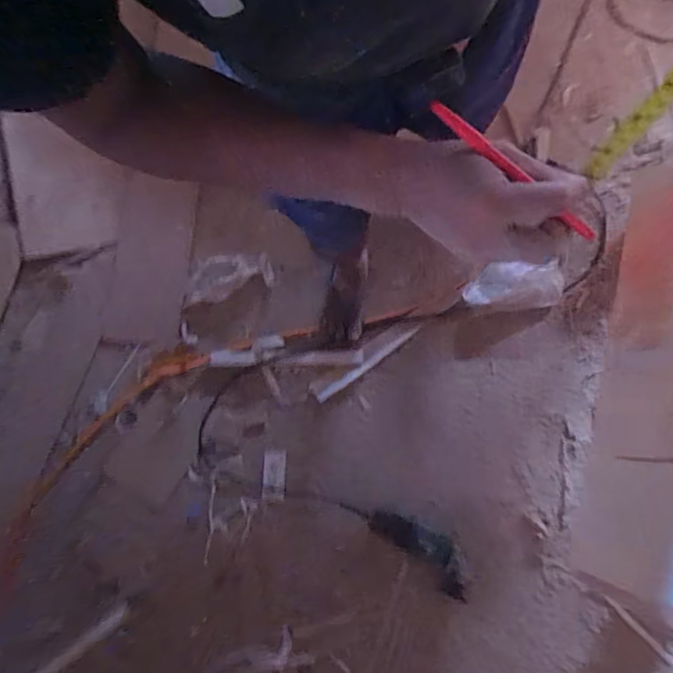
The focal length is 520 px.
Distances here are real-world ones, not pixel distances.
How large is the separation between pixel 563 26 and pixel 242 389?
1.37 m

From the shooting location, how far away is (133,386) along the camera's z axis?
129.8 centimetres

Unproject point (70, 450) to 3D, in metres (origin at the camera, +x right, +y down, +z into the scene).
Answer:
(-0.634, 0.273, 1.229)

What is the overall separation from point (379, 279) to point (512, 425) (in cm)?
48.0

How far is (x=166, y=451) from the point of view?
4.090 feet

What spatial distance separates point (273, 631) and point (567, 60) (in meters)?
1.65

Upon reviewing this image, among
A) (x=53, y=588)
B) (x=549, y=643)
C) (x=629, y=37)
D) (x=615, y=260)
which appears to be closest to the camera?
(x=53, y=588)

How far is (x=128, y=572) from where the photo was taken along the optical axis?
3.668ft

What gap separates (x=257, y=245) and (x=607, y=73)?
1073mm

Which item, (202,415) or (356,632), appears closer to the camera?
(356,632)

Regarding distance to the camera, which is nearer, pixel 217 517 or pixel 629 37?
pixel 217 517

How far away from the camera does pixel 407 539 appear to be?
1.16 meters

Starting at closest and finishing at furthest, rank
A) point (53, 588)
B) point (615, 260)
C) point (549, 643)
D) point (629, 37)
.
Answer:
1. point (53, 588)
2. point (549, 643)
3. point (615, 260)
4. point (629, 37)

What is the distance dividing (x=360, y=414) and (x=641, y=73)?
1206mm

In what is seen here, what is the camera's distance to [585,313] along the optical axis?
126.3 centimetres

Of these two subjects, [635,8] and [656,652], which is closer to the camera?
[656,652]

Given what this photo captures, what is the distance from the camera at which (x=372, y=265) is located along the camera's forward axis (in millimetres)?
1314

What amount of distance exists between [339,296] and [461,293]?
304 millimetres

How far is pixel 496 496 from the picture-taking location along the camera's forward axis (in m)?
1.18

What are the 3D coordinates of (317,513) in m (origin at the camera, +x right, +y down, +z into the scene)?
(-0.044, 0.405, 1.182)

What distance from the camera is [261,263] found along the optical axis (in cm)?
132.3

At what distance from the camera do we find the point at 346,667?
1117 millimetres

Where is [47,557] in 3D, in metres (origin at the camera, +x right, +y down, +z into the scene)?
(-0.551, 0.422, 0.982)
